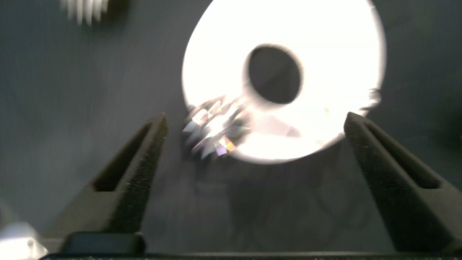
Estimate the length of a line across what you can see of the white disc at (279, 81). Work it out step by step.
Physical size ≈ 14.8 cm
Edges: (182, 81), (380, 81)
Apparent size = 380 - 182 = 198 px
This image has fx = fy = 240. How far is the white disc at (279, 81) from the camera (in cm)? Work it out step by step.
Depth = focal length × physical size / apparent size = 240 × 14.8 / 198 = 17.9 cm
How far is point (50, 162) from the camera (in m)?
0.23
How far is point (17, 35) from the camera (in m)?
0.20
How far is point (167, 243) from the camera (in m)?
0.23
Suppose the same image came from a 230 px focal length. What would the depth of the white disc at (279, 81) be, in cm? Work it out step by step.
Depth = focal length × physical size / apparent size = 230 × 14.8 / 198 = 17.2 cm
